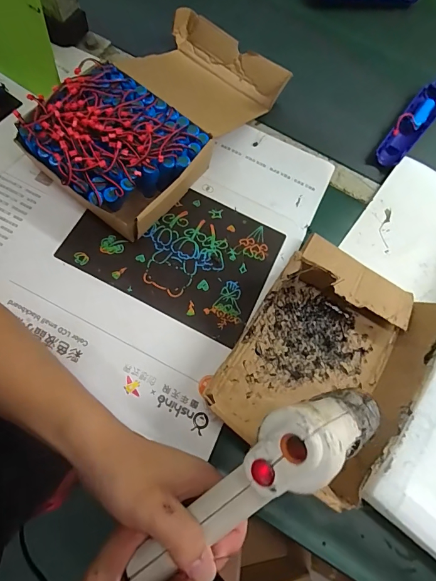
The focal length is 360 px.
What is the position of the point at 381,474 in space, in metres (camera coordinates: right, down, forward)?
(0.133, 0.149, 0.319)

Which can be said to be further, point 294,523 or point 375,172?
point 375,172

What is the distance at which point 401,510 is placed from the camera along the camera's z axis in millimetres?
314

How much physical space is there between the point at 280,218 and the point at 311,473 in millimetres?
290

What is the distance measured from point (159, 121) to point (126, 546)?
0.360m

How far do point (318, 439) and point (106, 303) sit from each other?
9.78 inches

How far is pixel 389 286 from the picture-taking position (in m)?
0.401

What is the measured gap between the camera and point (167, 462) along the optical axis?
24.4cm

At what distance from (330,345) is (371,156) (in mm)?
251

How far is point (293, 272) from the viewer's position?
33.8 cm

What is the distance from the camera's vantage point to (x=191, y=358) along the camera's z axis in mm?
361

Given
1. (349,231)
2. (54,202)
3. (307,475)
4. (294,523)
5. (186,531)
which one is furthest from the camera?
(349,231)

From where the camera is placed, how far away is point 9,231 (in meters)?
0.362

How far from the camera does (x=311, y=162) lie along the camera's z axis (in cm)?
43.6

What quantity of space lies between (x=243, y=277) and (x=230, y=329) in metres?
0.059

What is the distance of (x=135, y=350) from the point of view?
353 mm

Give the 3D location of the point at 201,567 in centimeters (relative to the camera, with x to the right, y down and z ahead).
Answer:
(-1.0, 15.0, 20.9)

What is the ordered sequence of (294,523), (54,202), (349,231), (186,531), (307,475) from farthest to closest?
(349,231), (54,202), (294,523), (186,531), (307,475)

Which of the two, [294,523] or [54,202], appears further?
[54,202]

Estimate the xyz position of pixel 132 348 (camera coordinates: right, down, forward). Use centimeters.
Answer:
(-8.5, 5.6, 35.3)

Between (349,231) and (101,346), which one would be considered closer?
(101,346)

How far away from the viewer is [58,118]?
1.069ft
